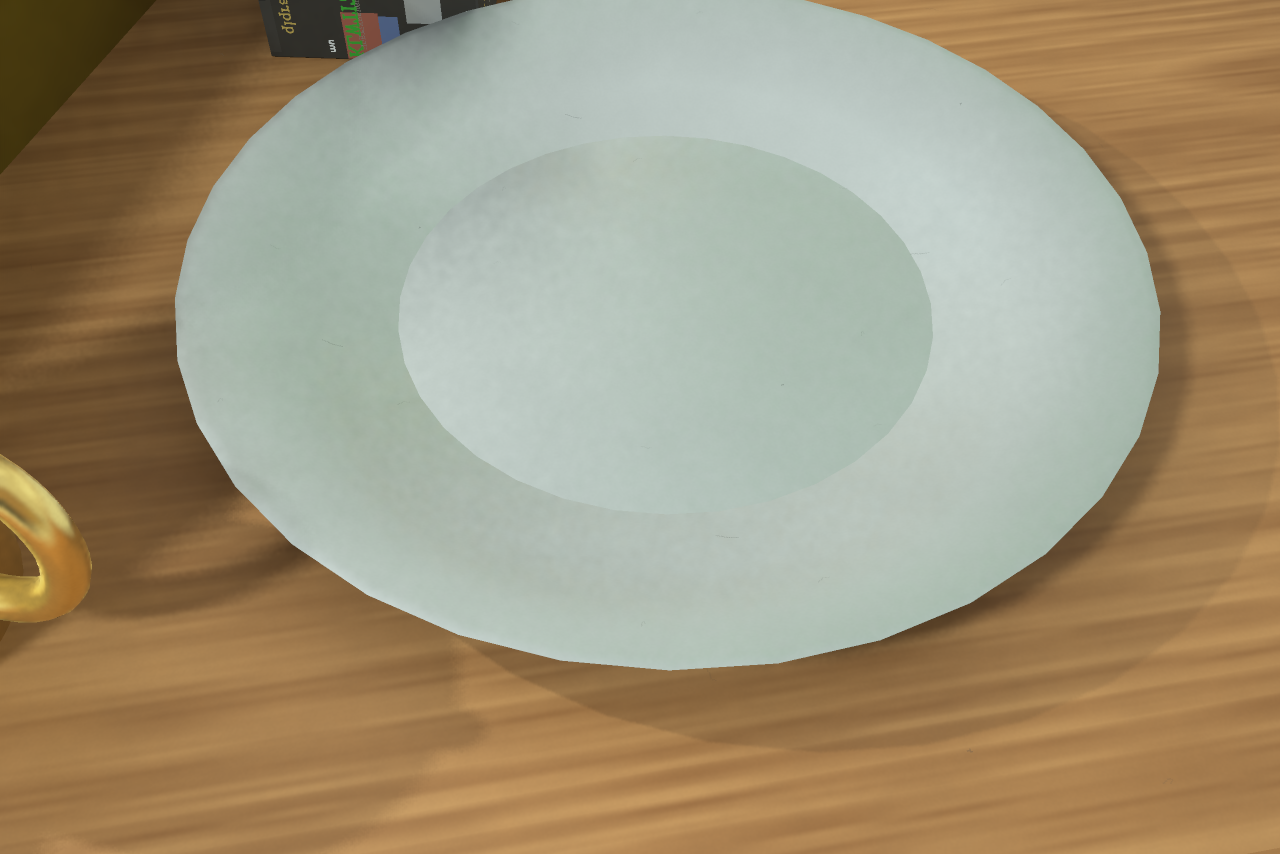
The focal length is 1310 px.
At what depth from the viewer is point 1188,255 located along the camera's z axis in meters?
0.396

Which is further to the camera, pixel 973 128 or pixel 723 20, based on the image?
pixel 723 20

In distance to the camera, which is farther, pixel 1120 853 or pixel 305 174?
pixel 305 174

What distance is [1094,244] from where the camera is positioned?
36.8 cm

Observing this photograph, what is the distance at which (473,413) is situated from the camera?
0.348 metres

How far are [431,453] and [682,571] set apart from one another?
7.4 centimetres

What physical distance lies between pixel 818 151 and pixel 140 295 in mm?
211

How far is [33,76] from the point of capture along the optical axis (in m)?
0.422

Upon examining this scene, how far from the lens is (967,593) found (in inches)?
11.34

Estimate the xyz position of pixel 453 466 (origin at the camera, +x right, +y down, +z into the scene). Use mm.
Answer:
(-47, 10, 333)

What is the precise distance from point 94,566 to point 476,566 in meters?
0.098

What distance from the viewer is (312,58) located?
0.458m

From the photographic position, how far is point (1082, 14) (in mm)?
480

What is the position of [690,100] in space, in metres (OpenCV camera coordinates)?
(0.017, -0.107, 0.430)

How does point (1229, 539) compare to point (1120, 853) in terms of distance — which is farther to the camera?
point (1229, 539)

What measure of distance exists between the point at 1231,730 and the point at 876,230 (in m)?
0.174

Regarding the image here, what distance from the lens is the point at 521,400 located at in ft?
1.151

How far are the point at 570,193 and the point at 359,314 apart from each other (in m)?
0.080

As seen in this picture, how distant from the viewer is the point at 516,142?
1.373ft

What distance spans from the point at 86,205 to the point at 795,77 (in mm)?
229

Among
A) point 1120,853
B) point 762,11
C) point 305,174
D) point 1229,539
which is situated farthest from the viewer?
point 762,11

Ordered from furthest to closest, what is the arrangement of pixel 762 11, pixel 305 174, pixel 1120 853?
pixel 762 11, pixel 305 174, pixel 1120 853

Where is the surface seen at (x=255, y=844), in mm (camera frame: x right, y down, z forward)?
(-81, 88, 275)
